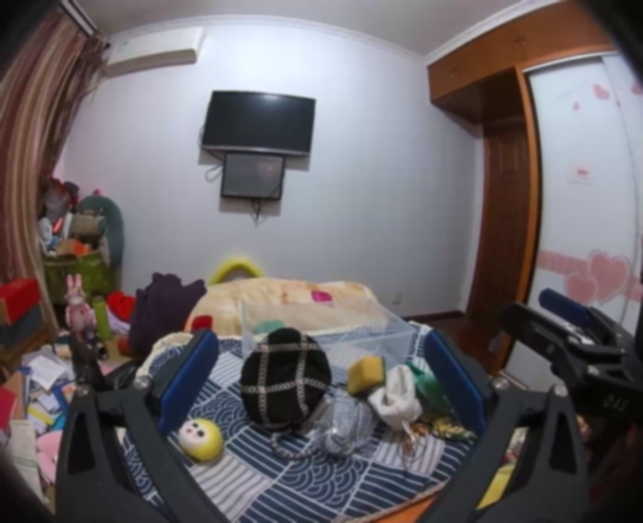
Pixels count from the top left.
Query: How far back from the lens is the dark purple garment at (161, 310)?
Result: 67.1 cm.
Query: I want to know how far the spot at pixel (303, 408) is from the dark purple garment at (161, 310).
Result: 66.7 cm.
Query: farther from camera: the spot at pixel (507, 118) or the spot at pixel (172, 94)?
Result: The spot at pixel (507, 118).
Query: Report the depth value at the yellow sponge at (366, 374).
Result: 27.0 cm.
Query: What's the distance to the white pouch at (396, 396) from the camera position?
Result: 24.4 cm.
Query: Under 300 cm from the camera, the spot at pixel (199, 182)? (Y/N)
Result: Y.
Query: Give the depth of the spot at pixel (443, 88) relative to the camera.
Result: 156.2 cm.
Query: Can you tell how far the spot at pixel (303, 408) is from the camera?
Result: 23.4 cm.
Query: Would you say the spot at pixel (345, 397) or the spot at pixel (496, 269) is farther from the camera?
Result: The spot at pixel (496, 269).
